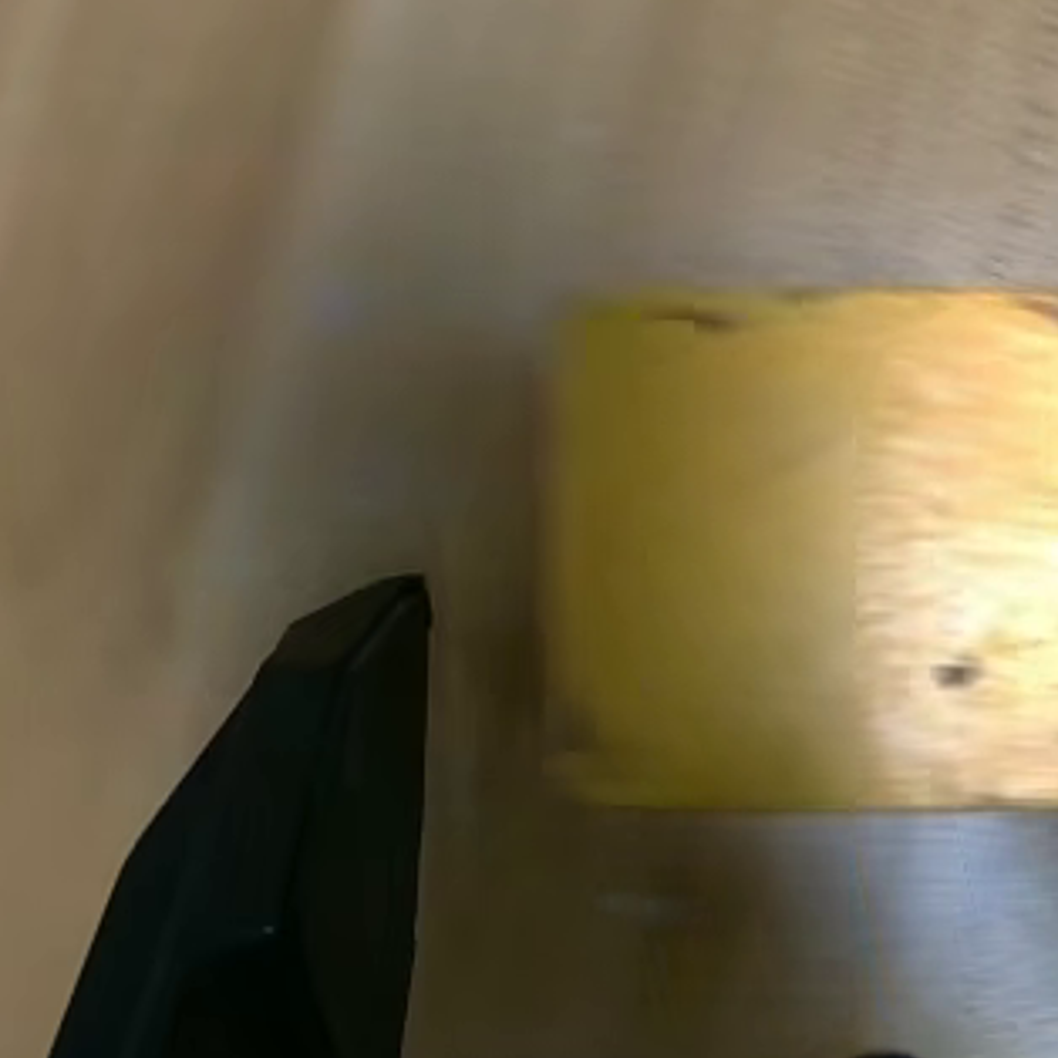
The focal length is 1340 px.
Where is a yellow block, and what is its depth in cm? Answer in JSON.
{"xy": [823, 601], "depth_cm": 10.2}
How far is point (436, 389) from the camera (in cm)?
13.6
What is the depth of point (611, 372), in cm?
10.4
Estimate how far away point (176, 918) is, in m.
0.08
